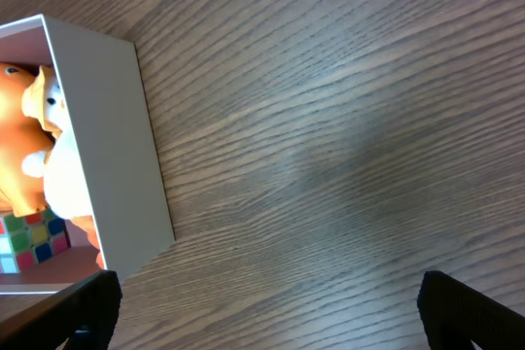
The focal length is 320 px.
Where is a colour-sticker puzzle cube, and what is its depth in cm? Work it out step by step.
Position in the image: (11, 242)
Opposite edges: (12, 213), (16, 273)
Size in the image = sqrt((16 - 12)^2 + (273 - 213)^2) = 60 px
Actual size: about 5.5 cm
Depth = focal length * actual size / size in the image = 320 * 5.5 / 60 = 29.3 cm
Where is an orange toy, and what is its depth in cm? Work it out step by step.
Position in the image: (9, 136)
Opposite edges: (4, 64), (4, 210)
Size in the image = 210 - 64 = 146 px
Actual size: about 13.2 cm
Depth = focal length * actual size / size in the image = 320 * 13.2 / 146 = 28.9 cm
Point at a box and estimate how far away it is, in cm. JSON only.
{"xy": [93, 58], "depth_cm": 22.9}
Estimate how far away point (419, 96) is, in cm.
23.5
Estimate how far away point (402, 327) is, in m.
0.271
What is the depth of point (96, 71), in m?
0.230
